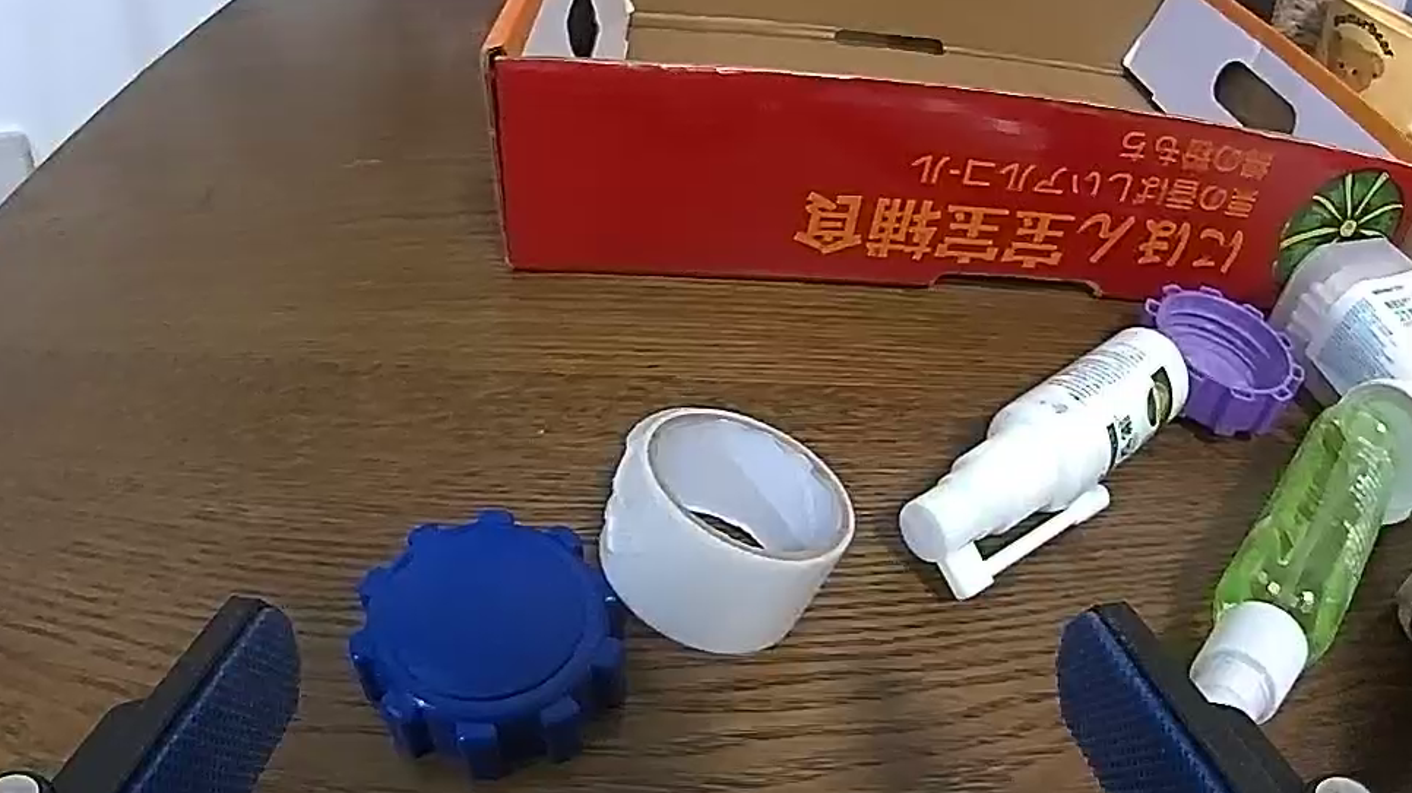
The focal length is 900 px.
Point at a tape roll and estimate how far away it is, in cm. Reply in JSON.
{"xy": [734, 579], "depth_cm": 15.4}
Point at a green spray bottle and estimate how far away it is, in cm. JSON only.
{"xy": [1376, 453], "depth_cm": 17.8}
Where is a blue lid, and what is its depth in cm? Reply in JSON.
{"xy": [490, 638], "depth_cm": 15.5}
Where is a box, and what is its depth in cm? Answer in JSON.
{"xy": [709, 91], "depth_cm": 22.9}
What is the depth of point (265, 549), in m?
0.186
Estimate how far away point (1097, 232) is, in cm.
25.7
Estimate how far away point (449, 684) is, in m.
0.146
